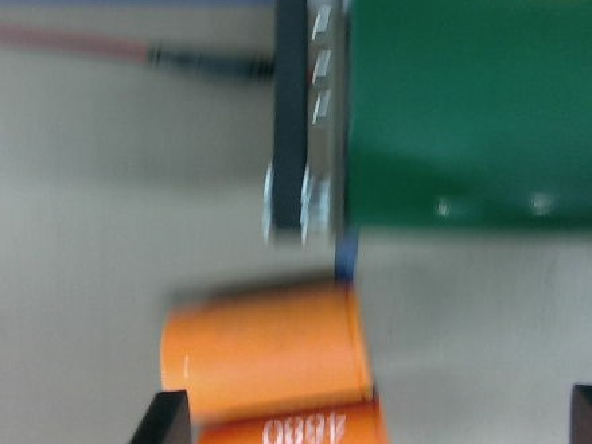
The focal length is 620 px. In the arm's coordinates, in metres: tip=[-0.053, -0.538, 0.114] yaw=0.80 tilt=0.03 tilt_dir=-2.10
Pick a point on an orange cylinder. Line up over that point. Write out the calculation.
Orange cylinder: pixel (273, 351)
Where the gripper would land: (363, 271)
Offset right in the image ~ -0.037 m
Offset up in the image ~ -0.022 m
Image right, in the arm's axes = (cos(yaw), sin(yaw)) = (cos(0.80), sin(0.80)) = (0.697, 0.717)
Image up, in the arm's axes = (-sin(yaw), cos(yaw)) = (-0.717, 0.697)
Move = offset right * image right + offset up * image up = -0.037 * (0.697, 0.717) + (-0.022) * (-0.717, 0.697) = (-0.010, -0.042) m
Goal = tip + move = (-0.053, -0.538) + (-0.010, -0.042) = (-0.063, -0.580) m
Length of the move = sqrt((-0.010)**2 + (-0.042)**2) = 0.043 m
Lined up before the move (within 0.02 m)? 0.043 >= 0.02, so no
